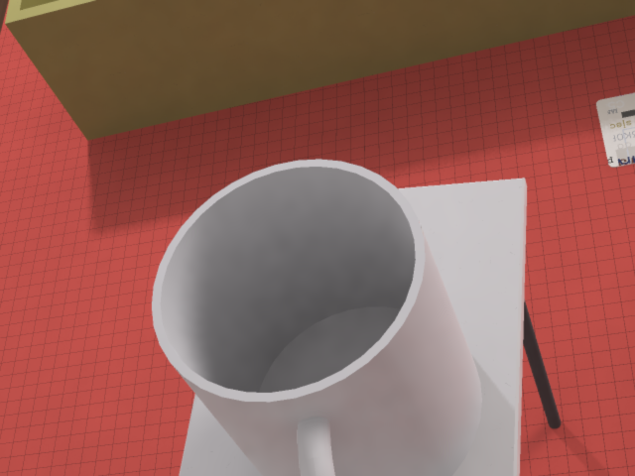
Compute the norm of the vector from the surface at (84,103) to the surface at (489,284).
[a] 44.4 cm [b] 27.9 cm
a
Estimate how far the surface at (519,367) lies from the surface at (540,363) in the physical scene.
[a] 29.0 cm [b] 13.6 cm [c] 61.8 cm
b
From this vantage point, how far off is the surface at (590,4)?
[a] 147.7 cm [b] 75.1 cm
b
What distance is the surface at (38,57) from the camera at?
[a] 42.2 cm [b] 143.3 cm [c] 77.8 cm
c
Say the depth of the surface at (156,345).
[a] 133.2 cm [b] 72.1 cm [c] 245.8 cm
b
